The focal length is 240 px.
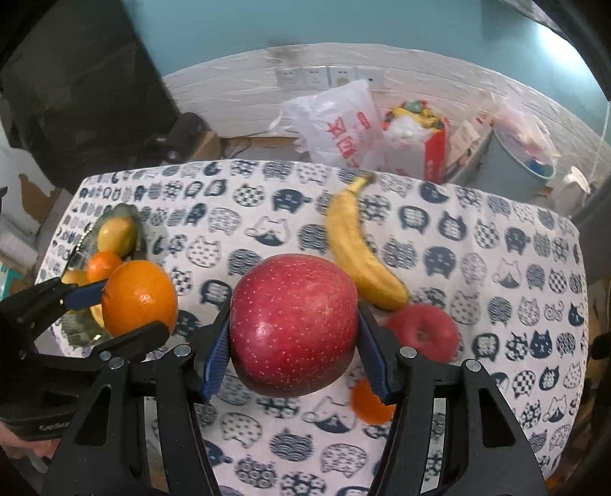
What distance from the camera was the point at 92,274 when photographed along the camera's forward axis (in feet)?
0.795

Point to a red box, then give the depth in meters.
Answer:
[435,149], 0.484 meters

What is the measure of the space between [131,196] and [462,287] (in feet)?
1.820

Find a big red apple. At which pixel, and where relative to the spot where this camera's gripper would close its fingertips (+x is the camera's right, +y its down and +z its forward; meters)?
(293, 324), offset (-0.002, -0.008, -0.045)

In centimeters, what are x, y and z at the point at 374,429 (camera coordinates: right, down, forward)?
(7.4, 17.1, 16.2)

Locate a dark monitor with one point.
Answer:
(84, 84)

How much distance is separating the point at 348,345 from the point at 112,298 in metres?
0.144

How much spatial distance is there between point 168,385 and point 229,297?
19.0cm

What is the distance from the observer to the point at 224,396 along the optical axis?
196 millimetres

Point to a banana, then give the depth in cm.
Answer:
(354, 248), 21.8 cm

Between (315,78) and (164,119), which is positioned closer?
(315,78)

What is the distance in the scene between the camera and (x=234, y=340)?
0.091 metres

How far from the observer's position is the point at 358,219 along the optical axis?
9.29 inches

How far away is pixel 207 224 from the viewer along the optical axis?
0.907ft

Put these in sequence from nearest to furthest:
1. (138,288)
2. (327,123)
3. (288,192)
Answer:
(138,288), (288,192), (327,123)

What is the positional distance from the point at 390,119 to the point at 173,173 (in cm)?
52.4

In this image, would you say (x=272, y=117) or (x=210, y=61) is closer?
(x=210, y=61)

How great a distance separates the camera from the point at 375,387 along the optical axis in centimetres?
7.2

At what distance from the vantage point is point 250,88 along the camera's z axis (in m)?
0.688

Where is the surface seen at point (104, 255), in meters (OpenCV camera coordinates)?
(-0.273, 0.011, 0.257)

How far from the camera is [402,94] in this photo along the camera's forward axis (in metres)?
0.553
